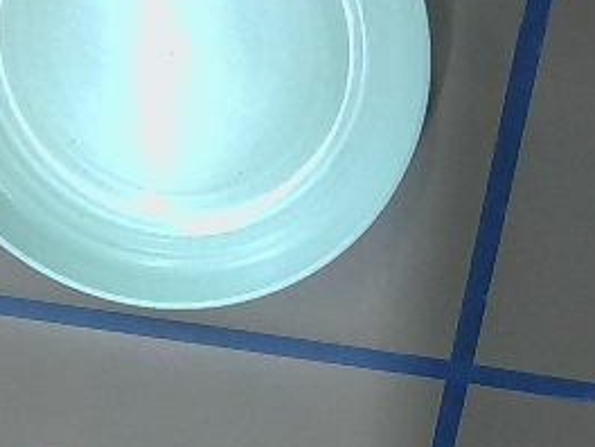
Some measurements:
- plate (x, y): (163,39)
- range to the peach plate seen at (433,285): No peach plate in this image.
